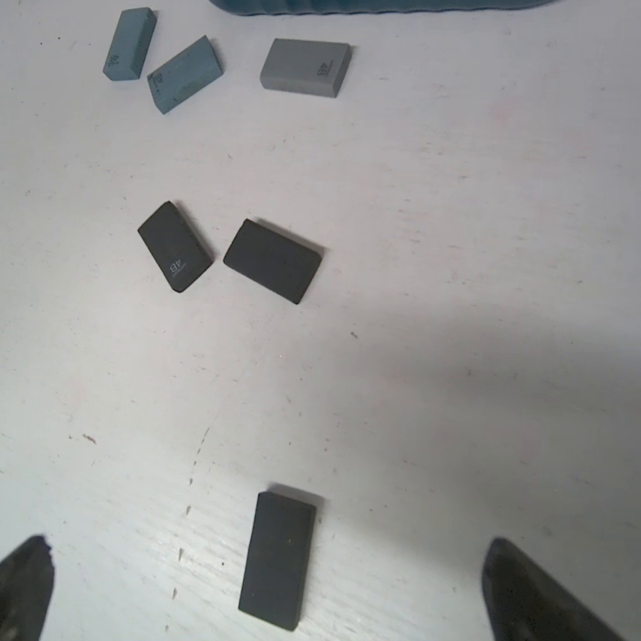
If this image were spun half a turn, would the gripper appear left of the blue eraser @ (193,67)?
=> yes
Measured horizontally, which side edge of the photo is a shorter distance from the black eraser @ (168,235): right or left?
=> left
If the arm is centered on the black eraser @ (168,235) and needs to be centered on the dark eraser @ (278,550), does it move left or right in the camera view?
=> right
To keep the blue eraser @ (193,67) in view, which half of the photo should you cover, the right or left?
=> right
